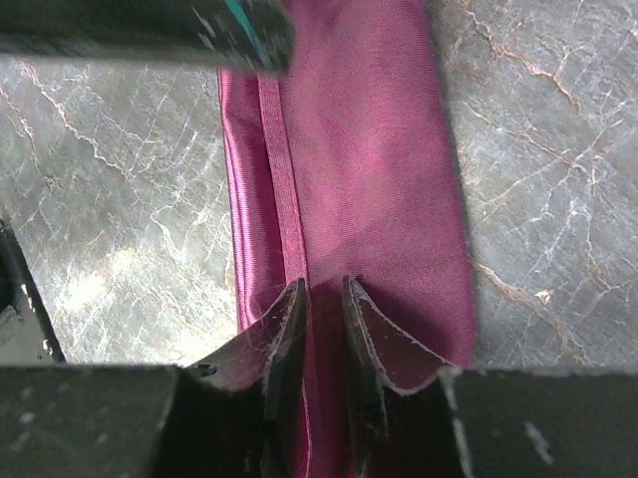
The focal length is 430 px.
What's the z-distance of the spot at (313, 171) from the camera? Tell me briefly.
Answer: The spot at (313, 171) sits 159 millimeters from the camera.
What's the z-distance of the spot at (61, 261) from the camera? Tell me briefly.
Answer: The spot at (61, 261) sits 230 millimeters from the camera.
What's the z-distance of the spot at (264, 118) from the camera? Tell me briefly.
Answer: The spot at (264, 118) sits 167 millimeters from the camera.
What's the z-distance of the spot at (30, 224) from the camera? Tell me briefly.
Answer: The spot at (30, 224) sits 243 millimeters from the camera.
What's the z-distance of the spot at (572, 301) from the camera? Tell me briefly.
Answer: The spot at (572, 301) sits 126 millimeters from the camera.
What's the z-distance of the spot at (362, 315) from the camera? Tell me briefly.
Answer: The spot at (362, 315) sits 114 millimeters from the camera.
